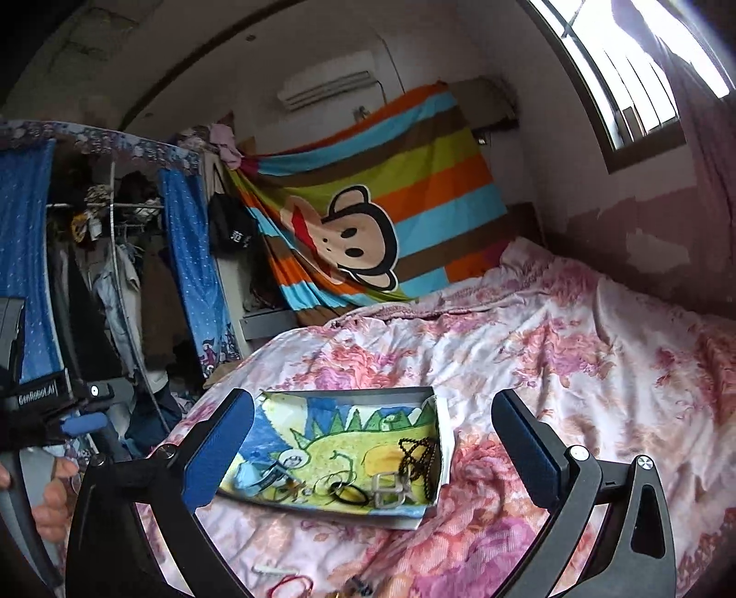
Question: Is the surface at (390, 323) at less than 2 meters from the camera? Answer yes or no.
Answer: Yes

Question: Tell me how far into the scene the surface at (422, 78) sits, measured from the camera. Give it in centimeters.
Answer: 155.6 centimeters

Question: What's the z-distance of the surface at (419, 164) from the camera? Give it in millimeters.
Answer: 1559 millimeters

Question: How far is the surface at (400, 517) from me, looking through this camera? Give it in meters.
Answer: 0.275 meters

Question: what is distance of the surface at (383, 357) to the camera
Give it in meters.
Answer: 0.885 meters

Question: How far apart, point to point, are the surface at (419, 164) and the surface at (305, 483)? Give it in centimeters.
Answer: 171.6 centimeters

